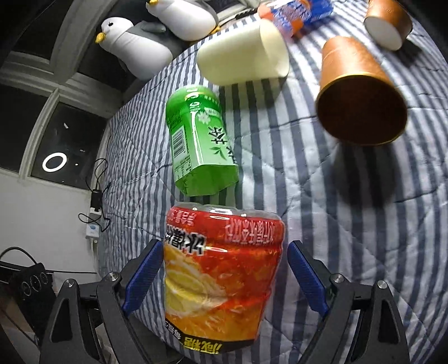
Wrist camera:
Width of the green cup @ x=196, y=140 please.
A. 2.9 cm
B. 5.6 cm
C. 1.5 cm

B

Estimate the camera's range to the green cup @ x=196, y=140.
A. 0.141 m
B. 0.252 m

A

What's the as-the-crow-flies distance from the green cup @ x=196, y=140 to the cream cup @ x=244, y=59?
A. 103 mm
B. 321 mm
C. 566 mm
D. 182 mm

A

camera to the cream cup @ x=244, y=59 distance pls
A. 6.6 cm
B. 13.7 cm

B

